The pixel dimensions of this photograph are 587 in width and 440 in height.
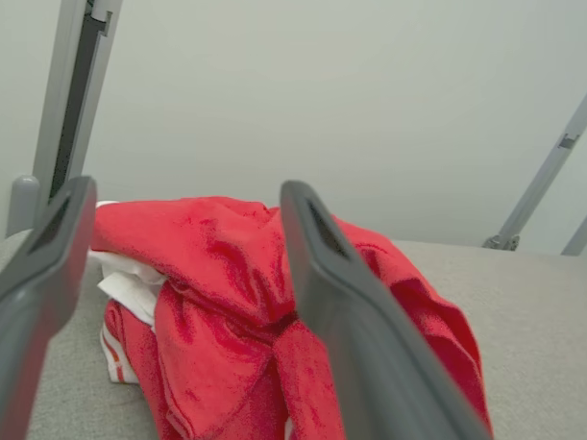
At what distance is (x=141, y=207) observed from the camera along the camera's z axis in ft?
0.993

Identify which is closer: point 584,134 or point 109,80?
point 109,80

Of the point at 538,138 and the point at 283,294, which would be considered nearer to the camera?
the point at 283,294

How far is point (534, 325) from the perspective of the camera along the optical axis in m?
0.532

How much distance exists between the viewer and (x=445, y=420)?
0.215ft

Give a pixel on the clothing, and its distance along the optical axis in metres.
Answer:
(233, 305), 0.259 metres

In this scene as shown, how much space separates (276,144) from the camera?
0.817 m

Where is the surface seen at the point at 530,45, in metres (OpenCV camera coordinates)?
(0.441, -0.330, 0.951)

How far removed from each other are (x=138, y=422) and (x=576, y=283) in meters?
0.625

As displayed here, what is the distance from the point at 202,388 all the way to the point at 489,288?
42.0 centimetres

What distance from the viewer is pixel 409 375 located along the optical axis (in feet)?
0.231

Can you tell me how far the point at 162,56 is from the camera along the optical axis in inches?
24.76

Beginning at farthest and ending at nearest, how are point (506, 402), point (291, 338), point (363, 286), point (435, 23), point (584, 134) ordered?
1. point (584, 134)
2. point (435, 23)
3. point (506, 402)
4. point (291, 338)
5. point (363, 286)

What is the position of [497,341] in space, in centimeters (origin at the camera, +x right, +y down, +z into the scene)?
(17.5, 10.5, 46.8)

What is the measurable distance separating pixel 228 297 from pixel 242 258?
24 mm

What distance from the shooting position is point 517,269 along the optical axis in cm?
66.3

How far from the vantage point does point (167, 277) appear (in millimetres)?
285

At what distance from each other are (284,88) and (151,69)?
0.739 feet
